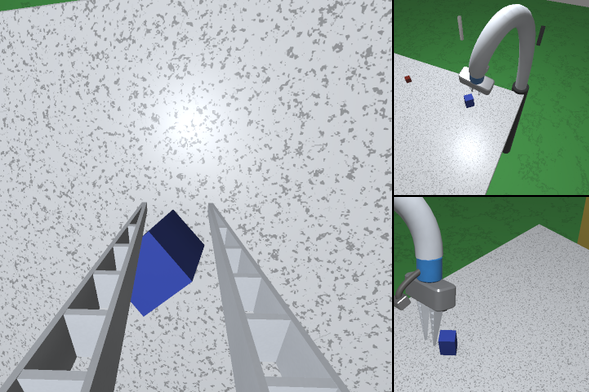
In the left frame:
Calculate the distance from the block near (165, 262) to the spot at pixel (21, 0). Give it in inches.
Answer:
57.6
When you look at this photo, can you tell me which of the two, the spot at pixel (302, 271) or the block near (165, 262), is positioned farther away from the camera that took it?
Answer:
spot at pixel (302, 271)
Please tell me the depth of the spot at pixel (230, 160) as seen from the camera. Give it in inches.
Answer:
6.8
Tell me the distance from the camera to the spot at pixel (132, 195). Give it in inches.
Answer:
7.4
From the camera's viewpoint, is the spot at pixel (21, 0) closer in than the spot at pixel (262, 206)?
Answer:
no
